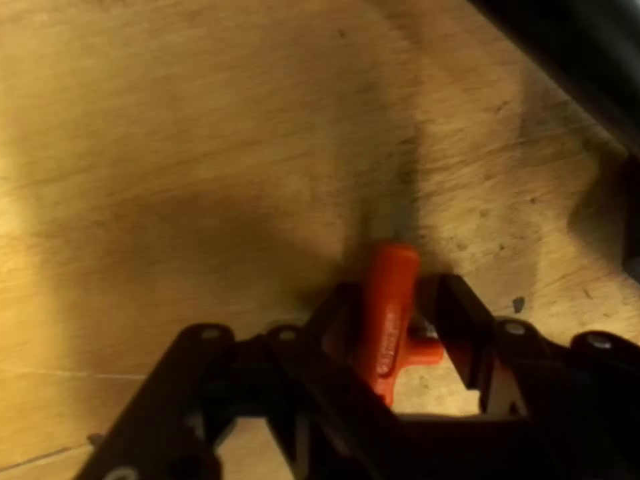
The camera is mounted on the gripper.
Q1. What's the distance from my viewpoint to the surface at column 19, row 460? Answer in a sentence.
A1. It's about 15.4 centimetres away.

Q2. In three-dimensional space, how far apart are the surface at column 213, row 172 and the surface at column 451, row 385? Tell me briefly.
A2. About 11.7 centimetres apart.

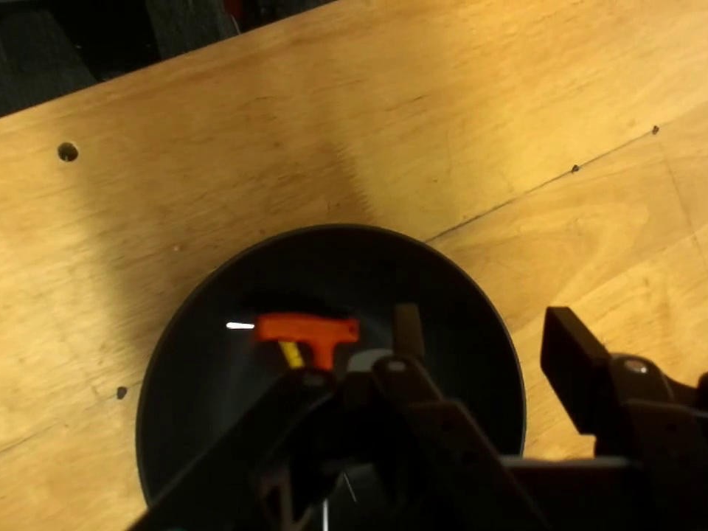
Q3. What's the distance from my viewpoint to the surface at column 158, row 487? Answer in a sentence.
A3. It's about 22.4 centimetres away.

Q4. In three-dimensional space, how far apart are the surface at column 522, row 229 and the surface at column 45, row 301? Tell me briefly.
A4. About 26.1 centimetres apart.

